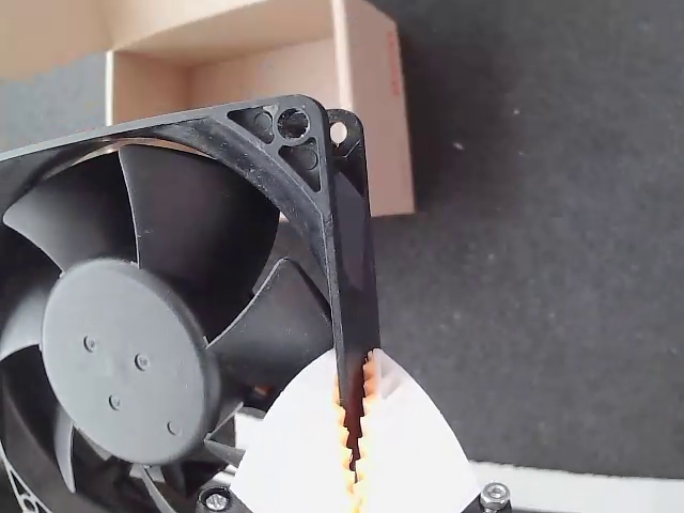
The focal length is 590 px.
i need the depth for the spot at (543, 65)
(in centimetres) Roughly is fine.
32

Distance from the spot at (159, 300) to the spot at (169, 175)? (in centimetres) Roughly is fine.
3

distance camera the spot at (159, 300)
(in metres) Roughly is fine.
0.15

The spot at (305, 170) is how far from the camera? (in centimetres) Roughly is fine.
13

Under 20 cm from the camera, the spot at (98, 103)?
No

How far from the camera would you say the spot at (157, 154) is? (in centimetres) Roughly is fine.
15

